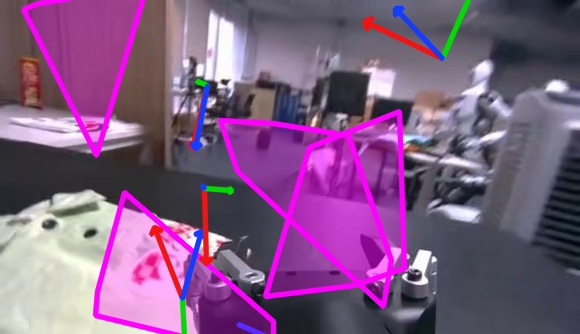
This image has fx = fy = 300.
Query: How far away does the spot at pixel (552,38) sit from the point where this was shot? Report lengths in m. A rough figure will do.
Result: Maybe 6.07 m.
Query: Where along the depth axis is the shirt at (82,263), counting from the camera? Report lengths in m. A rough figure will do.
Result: Estimated at 0.29 m.
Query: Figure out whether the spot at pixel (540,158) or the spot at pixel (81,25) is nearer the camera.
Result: The spot at pixel (540,158) is closer to the camera.
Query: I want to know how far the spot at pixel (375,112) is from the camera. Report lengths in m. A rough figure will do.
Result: Somewhere near 3.93 m.
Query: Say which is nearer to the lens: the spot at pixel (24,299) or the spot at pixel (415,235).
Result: The spot at pixel (24,299), I think.
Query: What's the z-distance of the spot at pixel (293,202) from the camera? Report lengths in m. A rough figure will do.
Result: Maybe 0.60 m.
